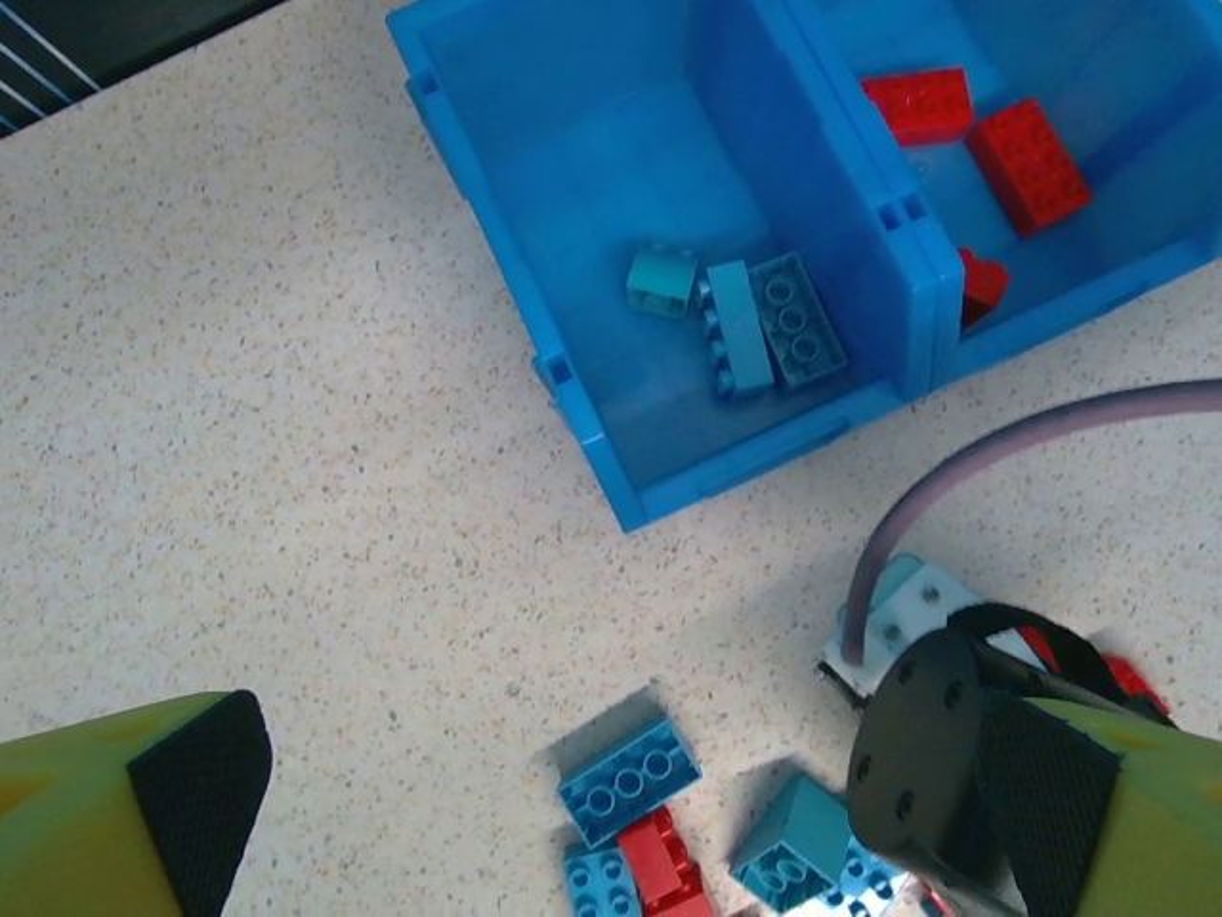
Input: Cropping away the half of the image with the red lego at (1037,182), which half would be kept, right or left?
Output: Left
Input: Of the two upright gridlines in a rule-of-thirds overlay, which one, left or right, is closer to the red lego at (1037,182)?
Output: Right
